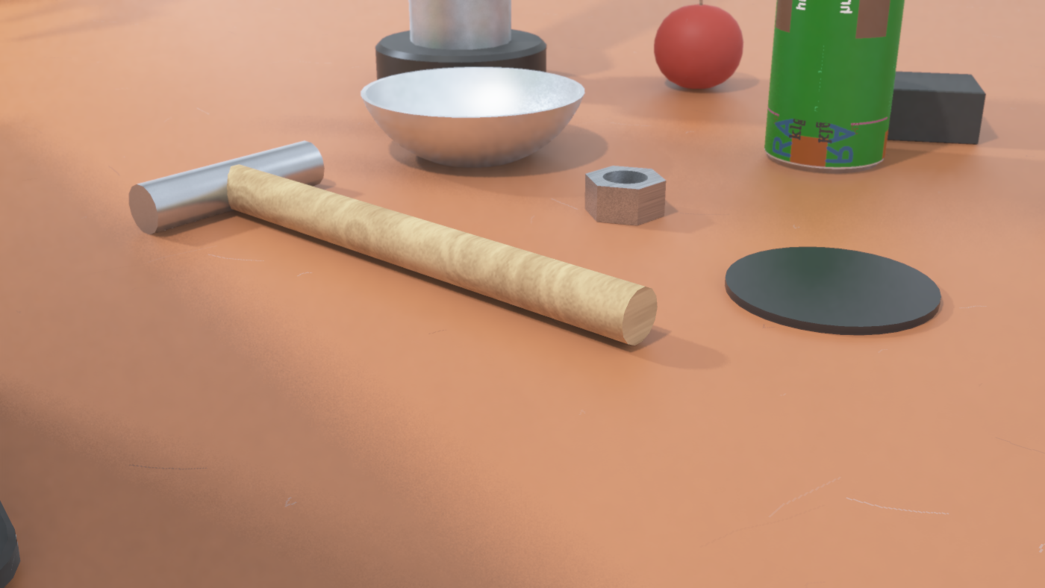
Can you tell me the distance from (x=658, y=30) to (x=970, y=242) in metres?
0.378

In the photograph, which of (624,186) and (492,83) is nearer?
(624,186)

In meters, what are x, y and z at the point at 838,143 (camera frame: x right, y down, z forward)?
(0.189, -0.090, 0.676)

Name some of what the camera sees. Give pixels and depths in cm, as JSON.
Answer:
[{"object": "coaster", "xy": [832, 290], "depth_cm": 50.8}, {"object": "nut", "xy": [625, 195], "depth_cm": 59.5}]

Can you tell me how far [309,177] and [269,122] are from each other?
0.176 metres

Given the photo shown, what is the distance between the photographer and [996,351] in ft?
1.506

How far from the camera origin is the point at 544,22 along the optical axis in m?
1.190

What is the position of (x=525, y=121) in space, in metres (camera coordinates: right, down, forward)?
(0.002, -0.101, 0.659)

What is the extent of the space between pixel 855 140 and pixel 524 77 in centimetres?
22.5

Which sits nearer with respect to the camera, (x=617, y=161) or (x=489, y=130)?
(x=489, y=130)

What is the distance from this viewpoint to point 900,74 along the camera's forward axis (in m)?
0.782

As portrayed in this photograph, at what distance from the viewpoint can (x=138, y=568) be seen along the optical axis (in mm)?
328

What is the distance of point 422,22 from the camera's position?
2.859ft

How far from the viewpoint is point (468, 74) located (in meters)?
0.774

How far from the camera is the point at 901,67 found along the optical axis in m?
0.973

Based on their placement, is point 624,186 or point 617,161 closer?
point 624,186

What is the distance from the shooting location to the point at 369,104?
0.681 meters

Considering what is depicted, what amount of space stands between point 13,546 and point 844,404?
283 mm
